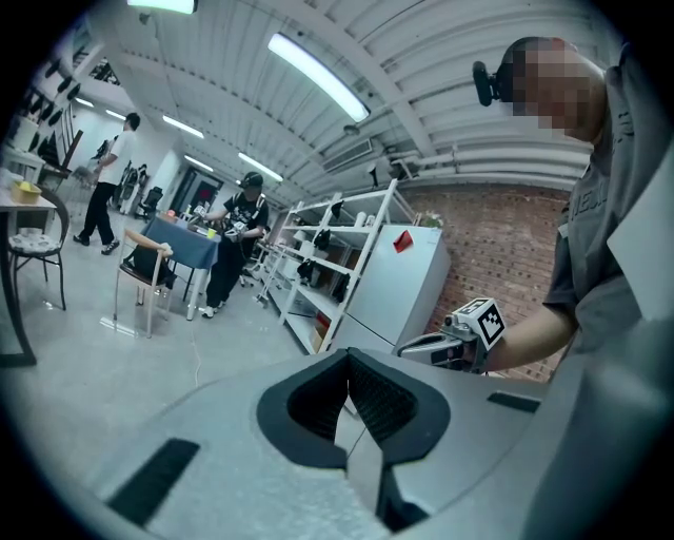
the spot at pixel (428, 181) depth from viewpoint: 1.88m
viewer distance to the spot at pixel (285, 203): 5.24m
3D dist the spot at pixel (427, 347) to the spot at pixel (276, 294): 2.52m
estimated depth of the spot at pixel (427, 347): 0.22m
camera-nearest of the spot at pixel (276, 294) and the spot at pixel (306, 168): the spot at pixel (276, 294)
